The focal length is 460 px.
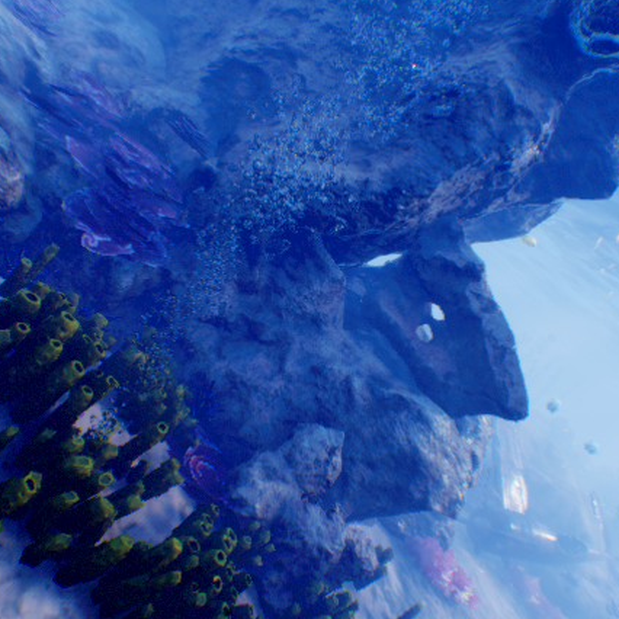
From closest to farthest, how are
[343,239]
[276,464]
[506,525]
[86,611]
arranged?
[86,611] → [276,464] → [343,239] → [506,525]

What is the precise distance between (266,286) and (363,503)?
3.68m

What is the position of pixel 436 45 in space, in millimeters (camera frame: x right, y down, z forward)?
(2075, -4301, 7394)

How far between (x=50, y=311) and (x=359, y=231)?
4.39m

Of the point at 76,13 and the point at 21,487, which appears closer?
the point at 21,487

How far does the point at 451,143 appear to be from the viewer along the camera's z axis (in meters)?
6.49

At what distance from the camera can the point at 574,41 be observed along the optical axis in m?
5.99

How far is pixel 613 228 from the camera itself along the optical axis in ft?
76.2

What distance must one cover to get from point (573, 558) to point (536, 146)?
16499 millimetres

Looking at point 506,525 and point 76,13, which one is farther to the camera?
point 506,525

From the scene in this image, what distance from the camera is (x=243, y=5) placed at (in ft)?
29.1

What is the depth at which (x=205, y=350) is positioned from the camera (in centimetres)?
702

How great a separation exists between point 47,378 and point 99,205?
11.5 ft

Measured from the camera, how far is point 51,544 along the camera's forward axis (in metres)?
3.10

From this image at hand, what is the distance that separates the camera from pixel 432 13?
738 cm

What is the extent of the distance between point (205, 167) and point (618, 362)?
6417 centimetres

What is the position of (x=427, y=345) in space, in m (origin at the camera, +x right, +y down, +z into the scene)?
(2.01, 0.59, 7.87)

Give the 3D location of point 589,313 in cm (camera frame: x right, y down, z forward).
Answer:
(2724, 29, 4490)

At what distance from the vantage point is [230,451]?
659 centimetres

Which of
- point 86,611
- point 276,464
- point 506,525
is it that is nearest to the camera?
point 86,611

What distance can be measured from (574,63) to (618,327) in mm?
42313

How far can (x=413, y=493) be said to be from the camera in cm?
708

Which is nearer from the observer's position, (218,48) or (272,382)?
(272,382)
